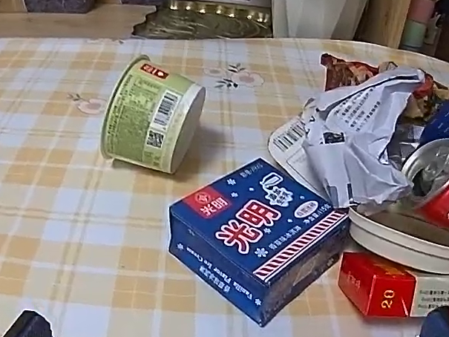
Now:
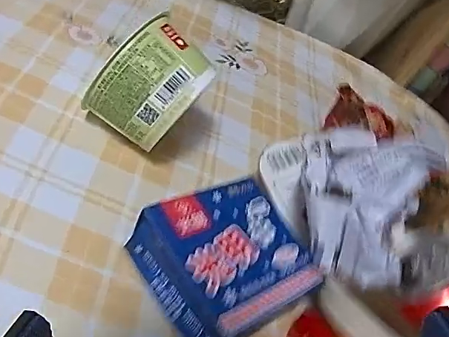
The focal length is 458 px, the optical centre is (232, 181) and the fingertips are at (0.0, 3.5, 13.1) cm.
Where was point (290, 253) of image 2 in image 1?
[310, 206]
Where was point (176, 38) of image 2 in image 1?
[156, 71]
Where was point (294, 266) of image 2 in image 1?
[316, 215]
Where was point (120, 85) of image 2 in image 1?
[124, 124]
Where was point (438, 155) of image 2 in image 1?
[407, 76]
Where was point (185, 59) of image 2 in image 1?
[168, 85]
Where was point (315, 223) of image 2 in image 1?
[322, 172]
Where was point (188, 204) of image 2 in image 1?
[206, 194]
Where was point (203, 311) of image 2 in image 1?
[244, 276]
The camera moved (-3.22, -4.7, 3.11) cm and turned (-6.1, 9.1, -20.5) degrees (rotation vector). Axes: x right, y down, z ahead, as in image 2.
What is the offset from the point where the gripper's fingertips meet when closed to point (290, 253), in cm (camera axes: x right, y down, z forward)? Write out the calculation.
Same point in image 1: (310, 206)
Lens distortion: small
With the camera's turn undone = (310, 206) rotated by (6.1, -9.1, 20.5) degrees = (233, 171)
Parallax in y = 171 - 253 = -82 px
Pixels from centre = 171 - 181 = -10 px
Depth = (focal length * move down - pixels from centre * move ahead) / parallax = (458 * (-4.7) - (-10) * 3.11) / (-82) = (-2152.6 - (-31.1)) / (-82) = -2121.5 / (-82) = 25.9 cm
Right of the camera = (x - centre x) * depth / focal length = (290 - 232) * 25.9 / 458 = 3.3 cm
Down from the camera = (y - centre y) * depth / focal length = (253 - 181) * 25.9 / 458 = 4.1 cm
Offset = (right, down, depth) - fingertips = (3.3, 4.1, 25.9) - (0.0, 3.5, 13.1) = (3.3, 0.6, 12.8) cm
Would closing now pinch that exact spot? no
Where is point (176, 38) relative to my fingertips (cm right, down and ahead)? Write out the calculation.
Same point in image 1: (156, 71)
Lens distortion: small
With the camera's turn undone = (156, 71) rotated by (6.1, -9.1, 20.5) degrees = (132, -21)
Parallax in y = -21 - 38 = -59 px
Pixels from centre = -21 - 181 = -202 px
Depth = (focal length * move down - pixels from centre * move ahead) / parallax = (458 * (-4.7) - (-202) * 3.11) / (-59) = (-2152.6 - (-628.22)) / (-59) = -1524.38 / (-59) = 25.8 cm
Right of the camera: about -3.3 cm
Down from the camera: about -8.4 cm
Offset = (right, down, depth) - fingertips = (-3.3, -8.4, 25.8) - (0.0, 3.5, 13.1) = (-3.3, -11.9, 12.7) cm
Would closing now pinch that exact spot? no
